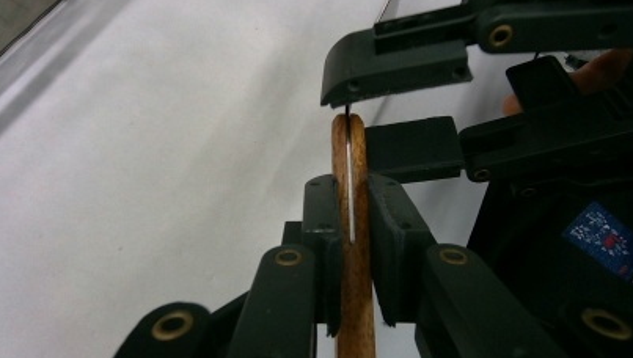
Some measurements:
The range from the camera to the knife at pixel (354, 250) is 0.082 meters.
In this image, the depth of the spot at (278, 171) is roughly 0.171 meters.
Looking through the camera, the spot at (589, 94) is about 0.116 meters away.
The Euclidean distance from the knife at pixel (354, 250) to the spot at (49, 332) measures 0.137 meters.
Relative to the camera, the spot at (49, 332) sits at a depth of 0.138 meters.
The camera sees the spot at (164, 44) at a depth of 0.180 meters.
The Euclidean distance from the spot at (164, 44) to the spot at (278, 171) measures 0.092 meters.
